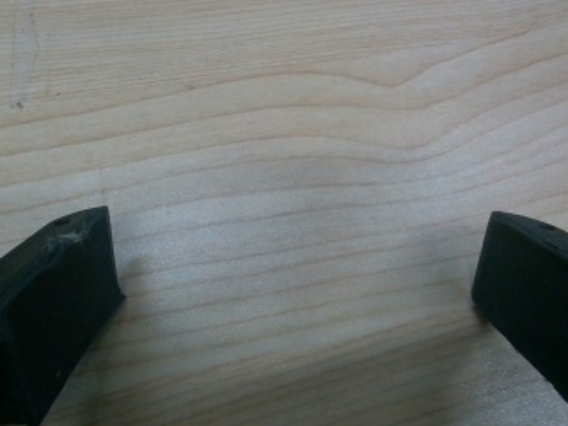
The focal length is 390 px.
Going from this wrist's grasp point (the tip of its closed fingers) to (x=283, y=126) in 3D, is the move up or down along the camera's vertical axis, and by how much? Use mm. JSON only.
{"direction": "up", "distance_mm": 35}

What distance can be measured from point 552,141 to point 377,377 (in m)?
0.09

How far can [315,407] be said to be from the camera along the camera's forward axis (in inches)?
3.55

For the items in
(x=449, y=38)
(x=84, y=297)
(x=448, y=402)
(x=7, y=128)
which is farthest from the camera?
(x=449, y=38)

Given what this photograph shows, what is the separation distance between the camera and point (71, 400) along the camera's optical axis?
0.09 meters

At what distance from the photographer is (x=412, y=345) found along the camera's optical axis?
9.8cm

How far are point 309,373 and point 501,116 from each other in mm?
100

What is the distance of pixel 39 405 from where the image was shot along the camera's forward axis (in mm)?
60

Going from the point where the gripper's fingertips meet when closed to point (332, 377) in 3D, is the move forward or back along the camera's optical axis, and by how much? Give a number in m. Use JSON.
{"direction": "back", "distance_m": 0.021}

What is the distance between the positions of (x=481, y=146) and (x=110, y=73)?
12.3cm

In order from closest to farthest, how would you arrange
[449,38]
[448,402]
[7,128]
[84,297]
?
[84,297] → [448,402] → [7,128] → [449,38]

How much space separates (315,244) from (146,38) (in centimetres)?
9.4

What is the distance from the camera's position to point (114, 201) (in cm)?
10.8

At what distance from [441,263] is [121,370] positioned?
3.43 inches

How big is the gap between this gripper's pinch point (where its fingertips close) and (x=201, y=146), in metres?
0.04

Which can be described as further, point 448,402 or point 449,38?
point 449,38

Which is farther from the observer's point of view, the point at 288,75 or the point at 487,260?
the point at 288,75

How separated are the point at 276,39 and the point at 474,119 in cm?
7.2

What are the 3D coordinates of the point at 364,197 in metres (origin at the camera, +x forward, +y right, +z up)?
(0.115, 0.023, 0.004)

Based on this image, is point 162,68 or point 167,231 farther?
point 162,68

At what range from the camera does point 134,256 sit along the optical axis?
102 mm

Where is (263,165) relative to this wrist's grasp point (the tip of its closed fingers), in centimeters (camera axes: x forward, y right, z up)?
(0.3, -0.8, 2.2)

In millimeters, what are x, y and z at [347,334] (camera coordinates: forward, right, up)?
(98, 16, -31)

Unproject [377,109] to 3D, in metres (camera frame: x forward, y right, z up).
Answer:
(0.128, 0.030, 0.034)

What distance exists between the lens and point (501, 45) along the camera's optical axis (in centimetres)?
14.0

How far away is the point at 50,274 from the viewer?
0.205ft

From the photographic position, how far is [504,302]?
3.05 inches
